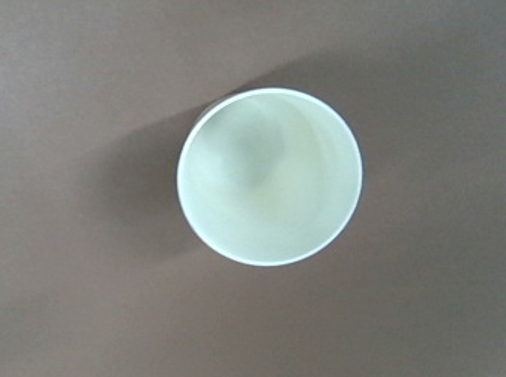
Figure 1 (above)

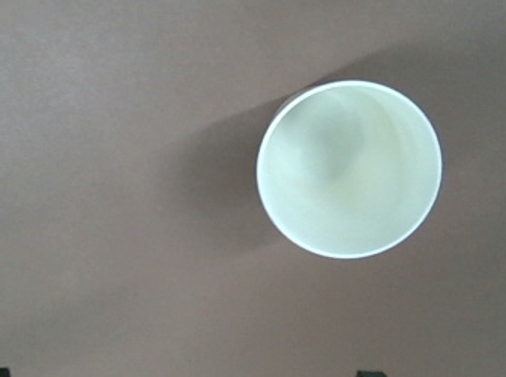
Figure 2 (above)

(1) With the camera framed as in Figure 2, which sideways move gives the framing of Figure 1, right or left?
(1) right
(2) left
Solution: 1
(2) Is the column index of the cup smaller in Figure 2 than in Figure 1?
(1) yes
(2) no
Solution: 2
